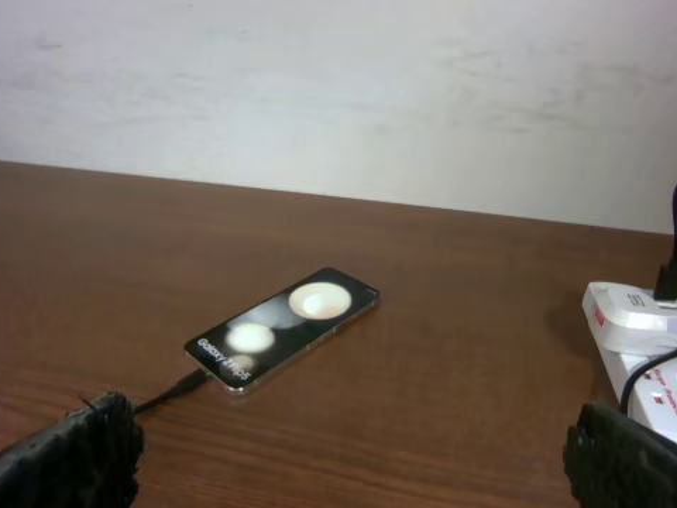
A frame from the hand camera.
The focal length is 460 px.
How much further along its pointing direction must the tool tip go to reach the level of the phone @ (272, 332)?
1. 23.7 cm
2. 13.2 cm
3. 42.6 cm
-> 1.
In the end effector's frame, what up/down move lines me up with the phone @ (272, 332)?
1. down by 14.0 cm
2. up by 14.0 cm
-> 1.
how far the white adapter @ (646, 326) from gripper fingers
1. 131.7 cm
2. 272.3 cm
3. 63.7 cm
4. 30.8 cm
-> 4.
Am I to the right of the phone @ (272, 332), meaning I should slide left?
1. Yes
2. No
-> 1.
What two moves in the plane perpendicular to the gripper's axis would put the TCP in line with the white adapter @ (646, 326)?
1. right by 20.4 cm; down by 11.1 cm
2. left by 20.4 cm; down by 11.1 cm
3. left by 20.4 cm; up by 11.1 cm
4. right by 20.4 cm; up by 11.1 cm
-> 1.
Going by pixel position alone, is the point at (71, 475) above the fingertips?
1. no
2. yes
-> 1.
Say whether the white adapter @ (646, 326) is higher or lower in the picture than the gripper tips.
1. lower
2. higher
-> 2.
